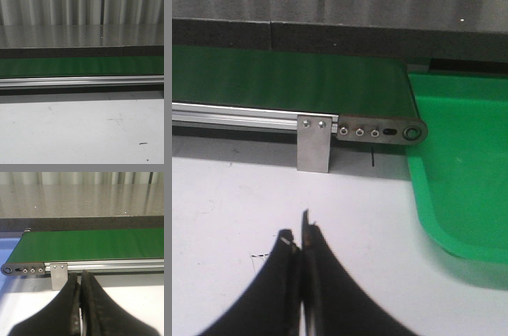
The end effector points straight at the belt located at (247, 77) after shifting 57 millimeters to the left and 22 millimeters up.
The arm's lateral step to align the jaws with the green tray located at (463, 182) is 167 millimeters to the right.
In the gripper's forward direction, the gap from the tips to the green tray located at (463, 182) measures 224 millimeters.
